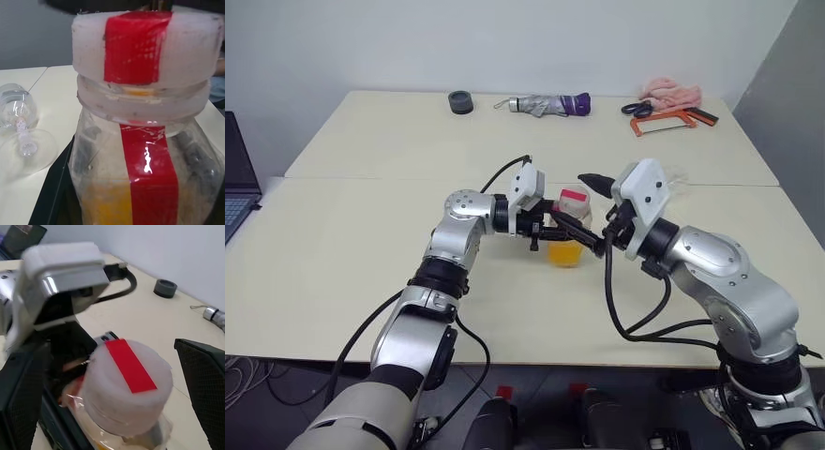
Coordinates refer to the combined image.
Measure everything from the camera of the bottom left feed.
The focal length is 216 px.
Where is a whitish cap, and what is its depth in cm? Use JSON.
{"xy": [129, 382], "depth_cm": 9.9}
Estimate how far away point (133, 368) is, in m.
0.104
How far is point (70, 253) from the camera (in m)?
0.120
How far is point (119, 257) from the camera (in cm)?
88.1
